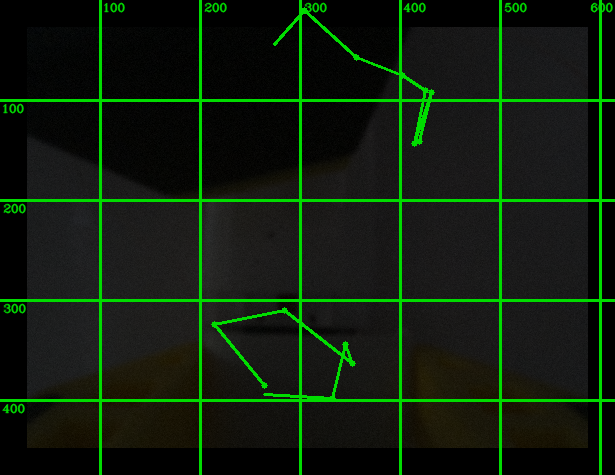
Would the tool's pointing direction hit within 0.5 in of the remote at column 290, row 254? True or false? False
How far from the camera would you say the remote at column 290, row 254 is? It's about 3.9 in away.
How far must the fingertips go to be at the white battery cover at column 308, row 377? Around 0.5 in, I'd say.
